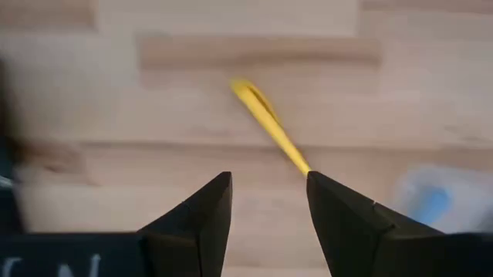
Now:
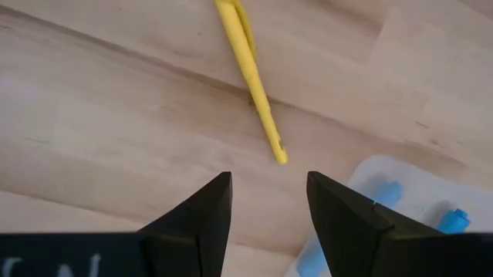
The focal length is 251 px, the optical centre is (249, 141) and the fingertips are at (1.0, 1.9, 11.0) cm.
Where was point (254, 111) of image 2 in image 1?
[287, 158]
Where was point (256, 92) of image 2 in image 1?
[281, 141]
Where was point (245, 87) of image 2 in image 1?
[274, 143]
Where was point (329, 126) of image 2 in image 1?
[360, 154]
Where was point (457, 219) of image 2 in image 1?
out of view
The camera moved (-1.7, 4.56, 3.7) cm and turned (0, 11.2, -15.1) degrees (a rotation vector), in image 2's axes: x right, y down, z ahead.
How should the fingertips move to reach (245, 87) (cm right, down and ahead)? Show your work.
In image 1: (274, 143)
Lens distortion: small
With the camera's turn undone = (274, 143) rotated by (0, -11.2, 15.1) degrees = (224, 143)
Shift in y = 143 - 87 = 56 px
Pixels from centre = 143 - 141 = 2 px
Depth = (focal length × move down - pixels from centre × move ahead) / shift = (251 × 4.56 - 2 × 3.7) / 56 = (1144.56 - 7.4) / 56 = 1137.16 / 56 = 20.3 cm
Right of the camera = (x - centre x) × depth / focal length = (245 - 249) × 20.3 / 251 = -0.3 cm
Down from the camera = (y - centre y) × depth / focal length = (87 - 141) × 20.3 / 251 = -4.4 cm
Offset = (right, down, depth) - fingertips = (-0.3, -4.4, 20.3) - (1.0, 1.9, 11.0) = (-1.3, -6.3, 9.3) cm
Would closing now pinch that exact spot? no
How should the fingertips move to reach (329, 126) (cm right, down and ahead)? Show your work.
In image 1: (360, 154)
Lens distortion: small
With the camera's turn undone = (360, 154) rotated by (0, -11.2, 15.1) degrees = (299, 174)
Shift in y = 174 - 126 = 48 px
Pixels from centre = 174 - 141 = 33 px
Depth = (focal length × move down - pixels from centre × move ahead) / shift = (251 × 4.56 - 33 × 3.7) / 48 = (1144.56 - 122.1) / 48 = 1022.46 / 48 = 21.3 cm
Right of the camera = (x - centre x) × depth / focal length = (329 - 249) × 21.3 / 251 = 6.8 cm
Down from the camera = (y - centre y) × depth / focal length = (126 - 141) × 21.3 / 251 = -1.3 cm
Offset = (right, down, depth) - fingertips = (6.8, -1.3, 21.3) - (1.0, 1.9, 11.0) = (5.8, -3.2, 10.3) cm
Would closing now pinch that exact spot? no
